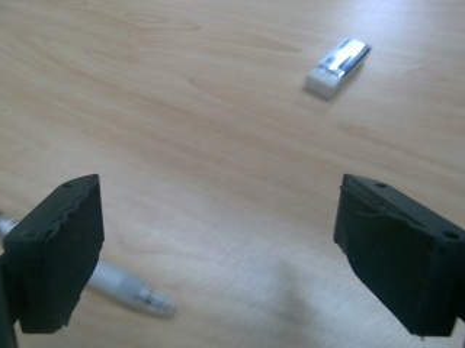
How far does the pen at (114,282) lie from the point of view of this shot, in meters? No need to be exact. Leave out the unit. 0.13
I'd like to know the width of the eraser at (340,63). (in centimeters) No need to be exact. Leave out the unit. 2
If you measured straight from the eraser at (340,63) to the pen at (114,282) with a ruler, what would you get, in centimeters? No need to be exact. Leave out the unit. 17
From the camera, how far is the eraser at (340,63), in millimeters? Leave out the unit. 180
